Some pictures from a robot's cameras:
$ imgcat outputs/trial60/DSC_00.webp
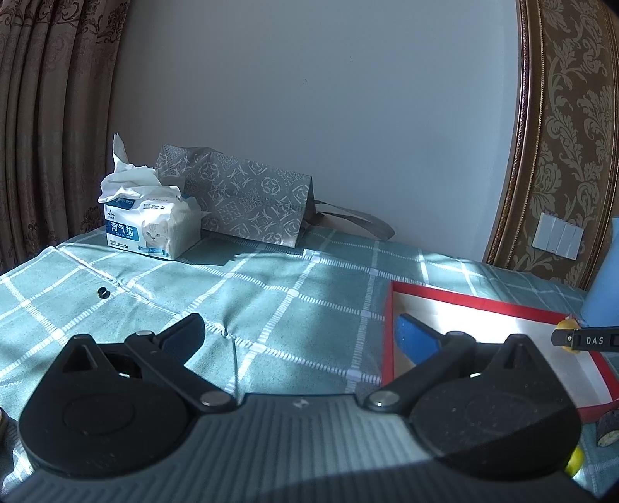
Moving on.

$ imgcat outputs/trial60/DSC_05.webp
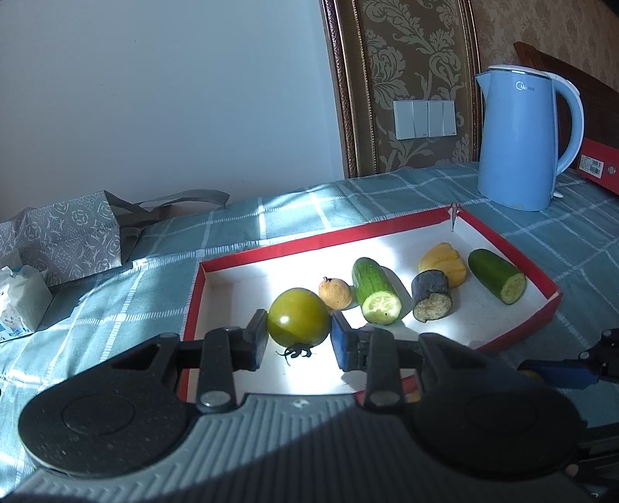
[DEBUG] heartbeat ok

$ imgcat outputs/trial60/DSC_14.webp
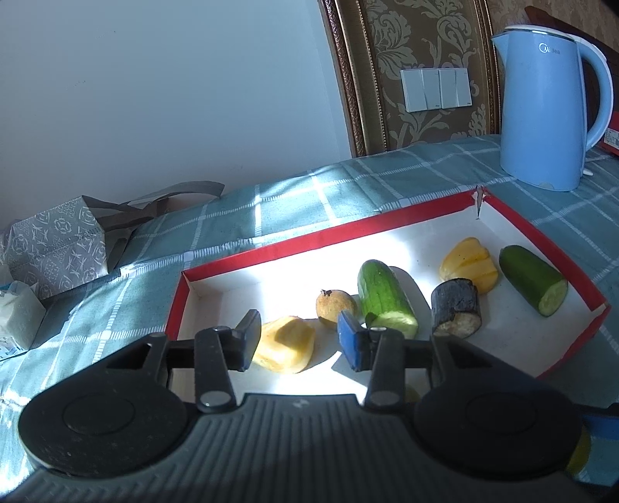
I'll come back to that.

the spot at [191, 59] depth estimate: 46.0 centimetres
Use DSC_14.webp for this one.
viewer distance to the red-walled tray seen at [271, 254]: 26.4 centimetres
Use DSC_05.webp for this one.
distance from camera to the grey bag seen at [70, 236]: 34.8 centimetres
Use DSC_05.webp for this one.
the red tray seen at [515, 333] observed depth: 16.0 centimetres
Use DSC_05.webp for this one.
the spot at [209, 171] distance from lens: 63.2 centimetres
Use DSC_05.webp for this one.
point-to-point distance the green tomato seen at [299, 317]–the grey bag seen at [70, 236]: 42.4 centimetres
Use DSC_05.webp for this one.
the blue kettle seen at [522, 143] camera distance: 32.6 centimetres
